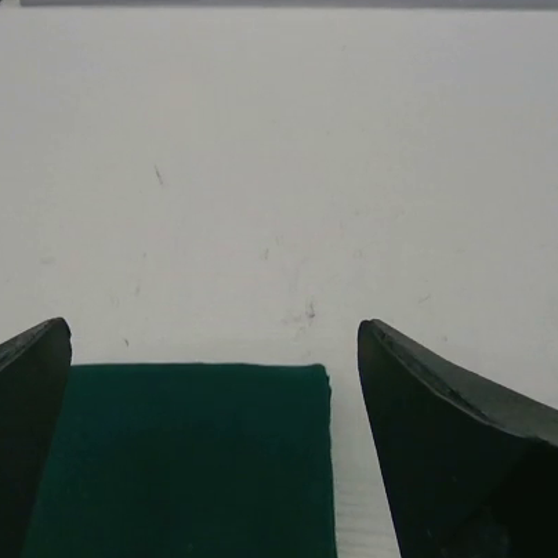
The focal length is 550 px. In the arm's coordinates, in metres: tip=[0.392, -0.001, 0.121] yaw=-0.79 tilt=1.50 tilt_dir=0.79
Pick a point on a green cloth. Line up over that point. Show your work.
Green cloth: at (188, 471)
Where the gripper would land: (228, 424)
Error right in the image: about -0.015 m
Error up in the image: about -0.018 m
Image right, in the arm's axes = (cos(yaw), sin(yaw)) = (cos(-0.79), sin(-0.79)) = (0.704, -0.710)
Image up, in the arm's axes = (-sin(yaw), cos(yaw)) = (0.710, 0.704)
Move = error right * image right + error up * image up = -0.015 * (0.704, -0.710) + (-0.018) * (0.710, 0.704) = (-0.023, -0.002) m
Target = tip + move = (0.392, -0.001) + (-0.023, -0.002) = (0.369, -0.003) m
Length of the move = sqrt((-0.023)^2 + (-0.002)^2) = 0.023 m
Already lined up (within 0.02 m)? 0.023 >= 0.02, so no
